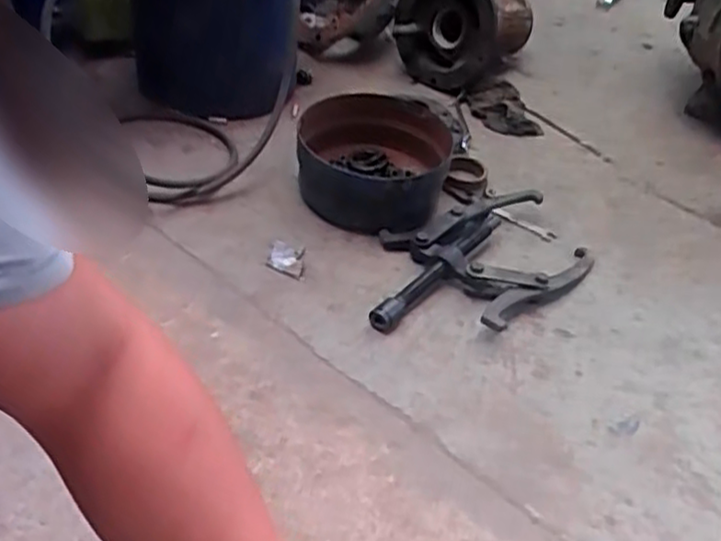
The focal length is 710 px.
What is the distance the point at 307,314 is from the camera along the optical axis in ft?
3.352

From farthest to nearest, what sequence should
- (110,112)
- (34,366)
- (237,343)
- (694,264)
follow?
(110,112) → (694,264) → (237,343) → (34,366)

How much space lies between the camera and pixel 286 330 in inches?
39.20

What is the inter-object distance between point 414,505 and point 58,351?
20.78 inches

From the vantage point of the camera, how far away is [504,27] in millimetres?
1774

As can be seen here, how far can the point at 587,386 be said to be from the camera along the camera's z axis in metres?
0.975

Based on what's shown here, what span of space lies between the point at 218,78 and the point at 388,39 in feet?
1.894

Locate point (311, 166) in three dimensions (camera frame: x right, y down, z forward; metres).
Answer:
(-0.082, -0.174, 1.190)

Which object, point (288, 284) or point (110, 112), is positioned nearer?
point (288, 284)

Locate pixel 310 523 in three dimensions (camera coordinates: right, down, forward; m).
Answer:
(-0.055, 0.277, 0.784)

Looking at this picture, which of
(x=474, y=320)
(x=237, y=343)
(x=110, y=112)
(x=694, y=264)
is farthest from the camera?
(x=110, y=112)

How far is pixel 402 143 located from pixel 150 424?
0.994 metres

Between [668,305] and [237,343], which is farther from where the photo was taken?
[668,305]

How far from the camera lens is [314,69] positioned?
1.641 metres

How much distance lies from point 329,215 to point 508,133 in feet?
1.619

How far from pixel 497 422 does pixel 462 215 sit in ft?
1.374

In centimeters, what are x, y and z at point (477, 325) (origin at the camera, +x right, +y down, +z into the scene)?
(17.3, 8.0, 104.6)

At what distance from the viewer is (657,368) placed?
0.991 meters

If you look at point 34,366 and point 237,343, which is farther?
point 237,343

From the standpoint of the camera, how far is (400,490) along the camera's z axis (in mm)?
828

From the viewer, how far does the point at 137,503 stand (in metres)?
0.419

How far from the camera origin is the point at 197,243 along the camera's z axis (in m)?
1.120

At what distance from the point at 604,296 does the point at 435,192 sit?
1.069 feet
